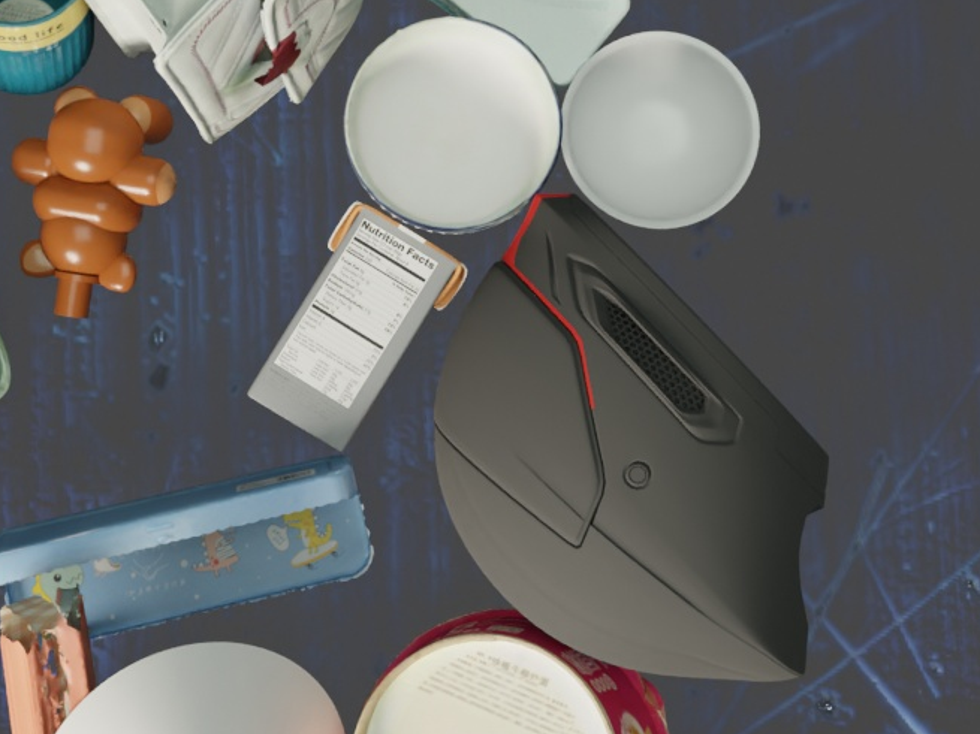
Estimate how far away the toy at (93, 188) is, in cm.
77.2
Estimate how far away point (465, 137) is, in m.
0.735
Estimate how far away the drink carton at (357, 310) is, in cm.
76.6
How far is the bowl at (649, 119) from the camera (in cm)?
77.7
